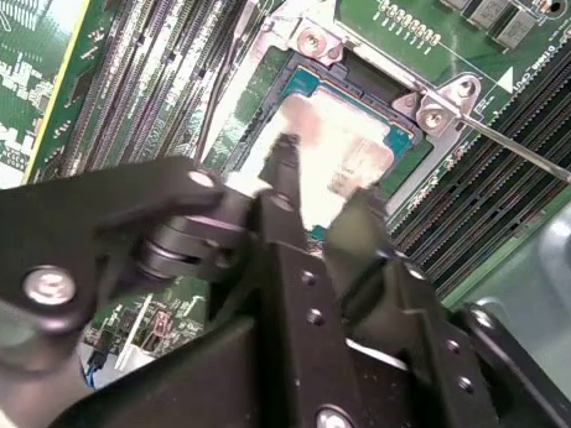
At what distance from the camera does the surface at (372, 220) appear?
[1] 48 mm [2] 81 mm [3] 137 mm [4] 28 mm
[3] 137 mm
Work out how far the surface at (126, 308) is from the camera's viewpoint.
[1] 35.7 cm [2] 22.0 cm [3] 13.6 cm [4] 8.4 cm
[2] 22.0 cm
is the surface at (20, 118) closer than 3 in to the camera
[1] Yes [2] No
[2] No
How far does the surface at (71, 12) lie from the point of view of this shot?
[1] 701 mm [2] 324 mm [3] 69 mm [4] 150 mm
[4] 150 mm
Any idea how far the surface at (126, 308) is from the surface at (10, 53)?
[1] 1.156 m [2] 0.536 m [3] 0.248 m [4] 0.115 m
[4] 0.115 m
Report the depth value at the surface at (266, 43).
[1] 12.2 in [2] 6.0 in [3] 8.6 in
[2] 6.0 in
